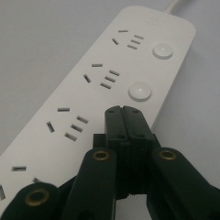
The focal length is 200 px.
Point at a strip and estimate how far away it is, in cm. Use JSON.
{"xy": [89, 86], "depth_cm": 13.6}
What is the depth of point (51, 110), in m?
0.126
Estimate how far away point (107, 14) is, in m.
0.224
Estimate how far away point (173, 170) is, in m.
0.063
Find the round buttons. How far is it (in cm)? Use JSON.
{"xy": [139, 91], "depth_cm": 13.1}
